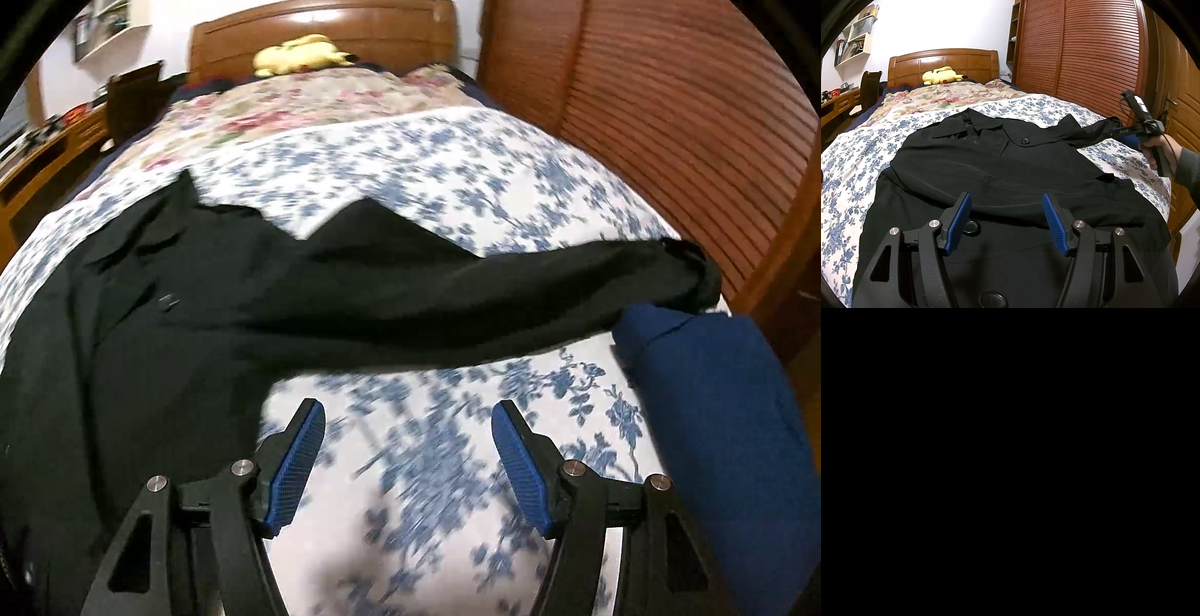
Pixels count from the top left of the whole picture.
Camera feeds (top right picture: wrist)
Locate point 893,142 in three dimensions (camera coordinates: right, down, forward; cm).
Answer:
(-33.2, -5.2, 33.0)

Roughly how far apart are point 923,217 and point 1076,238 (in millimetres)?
178

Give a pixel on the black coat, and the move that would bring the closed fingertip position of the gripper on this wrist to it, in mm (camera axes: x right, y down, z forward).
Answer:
[1001,170], offset (-10, -16, 137)

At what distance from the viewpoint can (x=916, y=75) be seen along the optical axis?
4.100 feet

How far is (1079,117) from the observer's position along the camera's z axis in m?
0.60

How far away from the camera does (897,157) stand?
9.32 inches

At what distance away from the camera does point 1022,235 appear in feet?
0.50

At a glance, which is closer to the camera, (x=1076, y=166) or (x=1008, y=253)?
(x=1008, y=253)

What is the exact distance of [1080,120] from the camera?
57.7cm

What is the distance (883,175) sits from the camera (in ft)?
0.65

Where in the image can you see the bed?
[849,151]

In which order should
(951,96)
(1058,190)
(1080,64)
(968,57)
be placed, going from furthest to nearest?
1. (968,57)
2. (951,96)
3. (1080,64)
4. (1058,190)

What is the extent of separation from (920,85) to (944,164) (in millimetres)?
1462

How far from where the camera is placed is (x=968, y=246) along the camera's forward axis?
0.13 meters

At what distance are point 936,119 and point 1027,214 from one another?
0.50 meters

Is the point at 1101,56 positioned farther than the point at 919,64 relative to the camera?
No

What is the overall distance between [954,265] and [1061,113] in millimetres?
685

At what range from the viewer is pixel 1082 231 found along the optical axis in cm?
6.5

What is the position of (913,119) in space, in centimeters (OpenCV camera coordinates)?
(-37.7, -16.3, 48.6)
